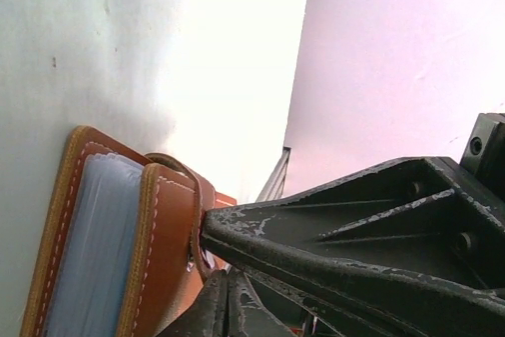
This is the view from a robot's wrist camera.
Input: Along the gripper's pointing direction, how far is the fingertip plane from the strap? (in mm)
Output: Close to 21 millimetres.
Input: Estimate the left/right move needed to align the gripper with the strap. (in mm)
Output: My estimate is 8 millimetres left.
